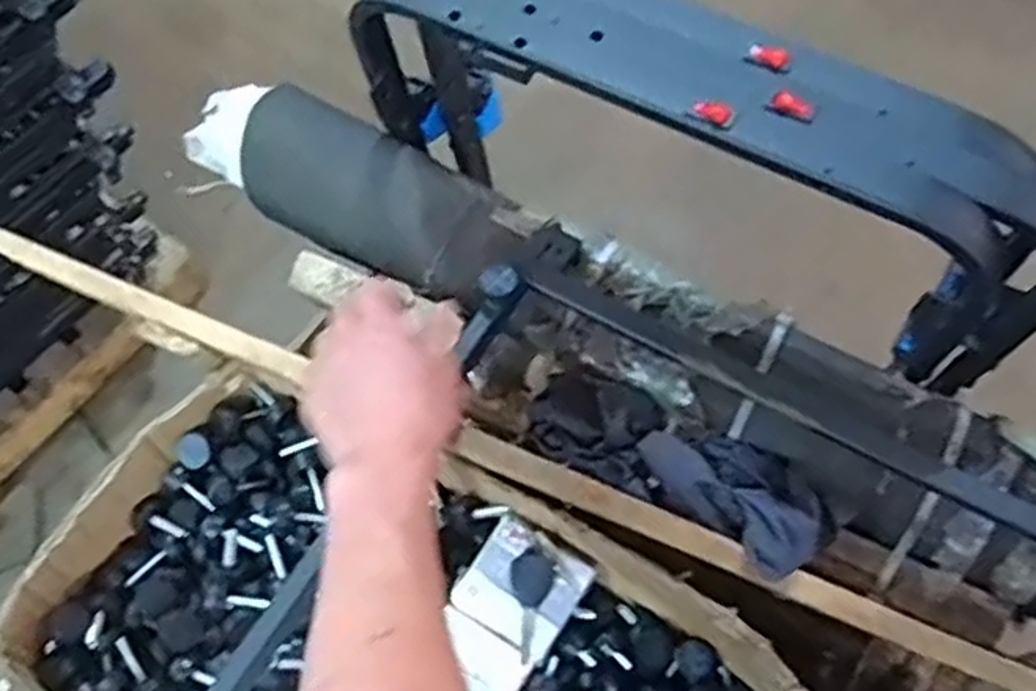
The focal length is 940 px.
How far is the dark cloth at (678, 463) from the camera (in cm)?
69.0
